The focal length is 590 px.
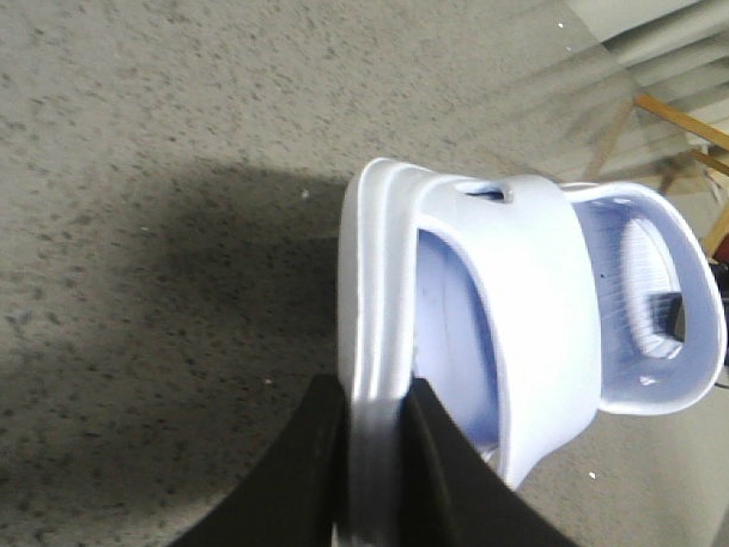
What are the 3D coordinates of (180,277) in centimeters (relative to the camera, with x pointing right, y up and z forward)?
(-5.8, -0.1, 18.8)

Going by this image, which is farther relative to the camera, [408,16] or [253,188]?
[408,16]

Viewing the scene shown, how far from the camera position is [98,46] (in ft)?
0.60

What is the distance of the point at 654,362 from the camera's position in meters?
0.27

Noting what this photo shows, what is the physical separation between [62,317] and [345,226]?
0.265ft

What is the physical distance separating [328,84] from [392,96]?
54mm

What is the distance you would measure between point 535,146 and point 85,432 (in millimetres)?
422

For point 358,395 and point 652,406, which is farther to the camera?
point 652,406

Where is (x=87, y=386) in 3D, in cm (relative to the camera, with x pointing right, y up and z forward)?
(-7.3, -3.0, 15.9)

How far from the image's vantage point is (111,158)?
177 millimetres

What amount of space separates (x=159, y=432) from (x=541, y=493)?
0.872 ft

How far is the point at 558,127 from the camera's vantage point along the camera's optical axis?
0.55 metres

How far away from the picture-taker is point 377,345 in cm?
10.9

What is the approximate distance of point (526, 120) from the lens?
0.48 metres

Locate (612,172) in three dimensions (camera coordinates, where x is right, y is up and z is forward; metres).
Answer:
(0.286, 0.116, 0.679)

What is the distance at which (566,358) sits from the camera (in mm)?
177

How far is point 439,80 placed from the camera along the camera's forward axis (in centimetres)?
36.9

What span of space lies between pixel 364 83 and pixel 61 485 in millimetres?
223

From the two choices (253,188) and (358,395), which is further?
(253,188)

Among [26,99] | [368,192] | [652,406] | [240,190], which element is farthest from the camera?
[652,406]

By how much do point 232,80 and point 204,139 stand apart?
0.03 m

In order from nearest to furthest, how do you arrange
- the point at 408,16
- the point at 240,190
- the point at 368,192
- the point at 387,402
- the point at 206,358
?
the point at 387,402
the point at 368,192
the point at 206,358
the point at 240,190
the point at 408,16

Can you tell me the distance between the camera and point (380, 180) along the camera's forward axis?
0.14 meters
